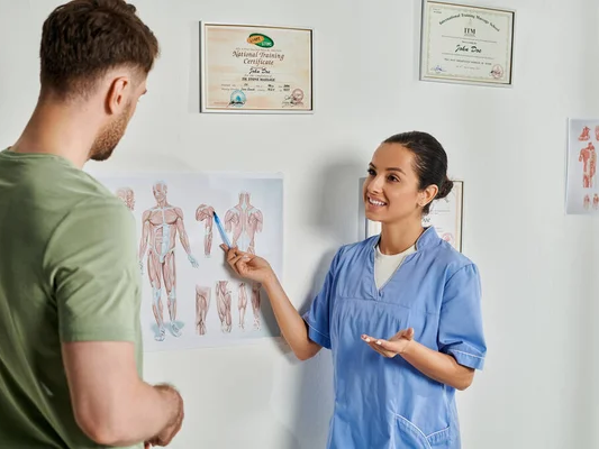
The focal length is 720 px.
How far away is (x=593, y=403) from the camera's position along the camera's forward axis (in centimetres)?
193

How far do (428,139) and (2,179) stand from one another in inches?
35.8

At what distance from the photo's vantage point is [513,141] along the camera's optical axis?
5.88 ft

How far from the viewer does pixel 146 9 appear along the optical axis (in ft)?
4.69

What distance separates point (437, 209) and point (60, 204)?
1.05 m

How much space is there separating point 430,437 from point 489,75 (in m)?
0.87

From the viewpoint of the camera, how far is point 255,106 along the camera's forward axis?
1524 mm

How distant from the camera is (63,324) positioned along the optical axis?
844 mm

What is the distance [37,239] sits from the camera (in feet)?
2.80

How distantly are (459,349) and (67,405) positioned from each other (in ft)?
2.66

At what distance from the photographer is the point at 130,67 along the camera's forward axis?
951 mm

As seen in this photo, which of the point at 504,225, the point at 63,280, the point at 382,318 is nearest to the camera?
the point at 63,280

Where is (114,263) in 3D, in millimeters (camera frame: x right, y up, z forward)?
(-221, -46, 856)

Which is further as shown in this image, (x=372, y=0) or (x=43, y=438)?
(x=372, y=0)

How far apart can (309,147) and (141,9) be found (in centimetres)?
45

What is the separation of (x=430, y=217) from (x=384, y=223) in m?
0.21

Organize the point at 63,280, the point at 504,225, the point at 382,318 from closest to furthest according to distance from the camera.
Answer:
the point at 63,280, the point at 382,318, the point at 504,225

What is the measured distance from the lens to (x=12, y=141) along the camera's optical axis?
136 centimetres

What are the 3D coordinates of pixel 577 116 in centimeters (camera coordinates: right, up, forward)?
(73, 28, 186)

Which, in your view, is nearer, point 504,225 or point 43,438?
point 43,438

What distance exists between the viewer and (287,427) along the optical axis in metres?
1.61

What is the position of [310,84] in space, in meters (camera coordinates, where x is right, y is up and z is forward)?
(0.02, 0.31, 1.56)

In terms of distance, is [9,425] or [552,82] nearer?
[9,425]
